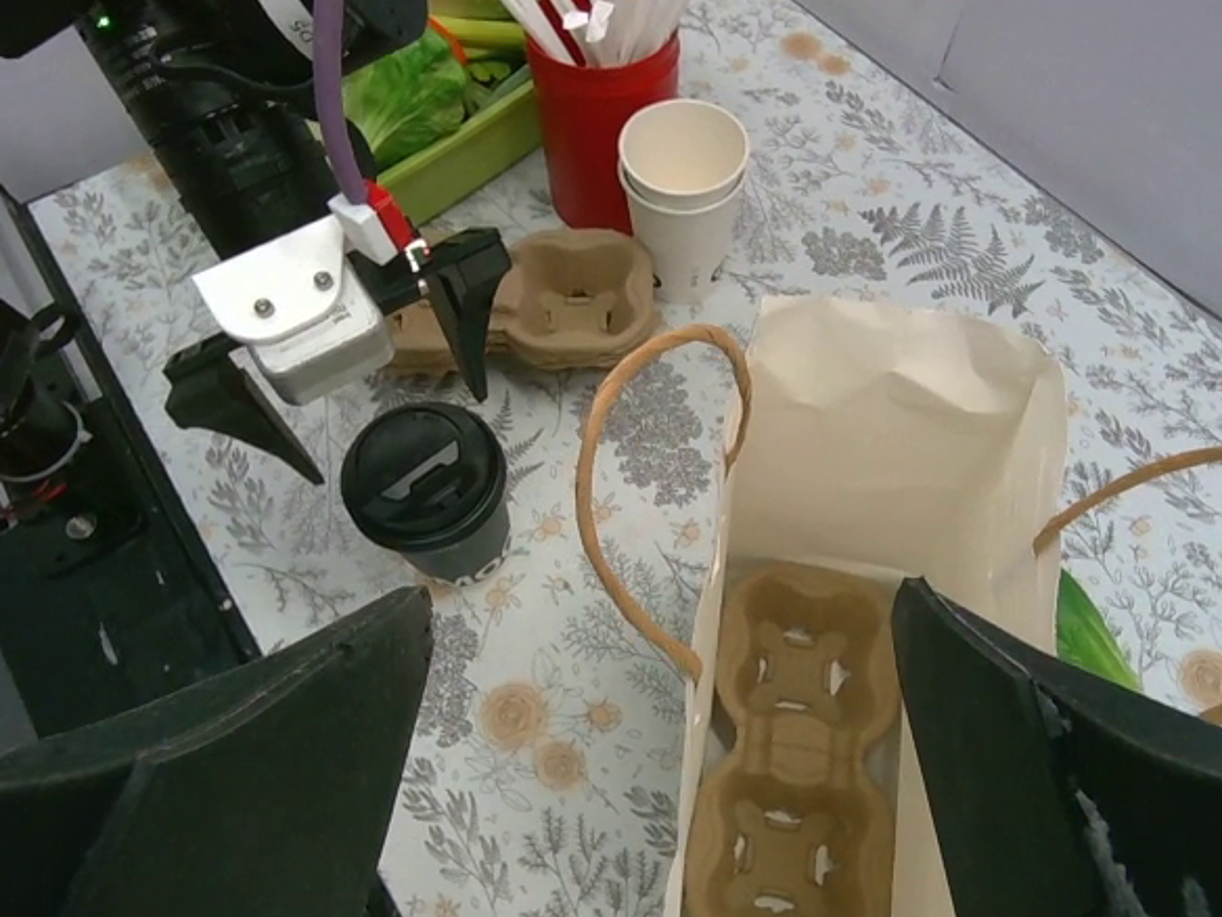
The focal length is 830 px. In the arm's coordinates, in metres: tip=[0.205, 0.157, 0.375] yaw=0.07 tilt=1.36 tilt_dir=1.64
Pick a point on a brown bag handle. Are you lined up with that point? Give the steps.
Brown bag handle: pixel (1080, 509)
Where the gripper would land if it went straight down: (672, 832)
Error right in the picture ≈ 0.126 m
Error up in the picture ≈ 0.061 m
Picture right, in the arm's axes = (cos(yaw), sin(yaw)) = (cos(0.07), sin(0.07)) = (0.998, 0.070)
Picture up, in the arm's axes = (-sin(yaw), cos(yaw)) = (-0.070, 0.998)
Move = error right · picture right + error up · picture up = 0.126 · (0.998, 0.070) + 0.061 · (-0.070, 0.998) = (0.121, 0.070) m
Goal = tip + move = (0.205, 0.157) + (0.121, 0.070) = (0.326, 0.227) m
Distance to move = √(0.121² + 0.070²) = 0.140 m
Lined up (within 0.02 m)? 0.140 ≥ 0.02, so no
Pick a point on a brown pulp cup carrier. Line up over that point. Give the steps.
Brown pulp cup carrier: pixel (791, 823)
Where the gripper would land if it went straight down: (672, 832)
Error right in the picture ≈ 0.068 m
Error up in the picture ≈ 0.003 m
Picture right, in the arm's axes = (cos(yaw), sin(yaw)) = (cos(0.07), sin(0.07)) = (0.998, 0.070)
Picture up, in the arm's axes = (-sin(yaw), cos(yaw)) = (-0.070, 0.998)
Move = error right · picture right + error up · picture up = 0.068 · (0.998, 0.070) + 0.003 · (-0.070, 0.998) = (0.068, 0.008) m
Goal = tip + move = (0.205, 0.157) + (0.068, 0.008) = (0.273, 0.165) m
Distance to move = √(0.068² + 0.008²) = 0.068 m
Already lined up (within 0.02 m)? 0.068 ≥ 0.02, so no
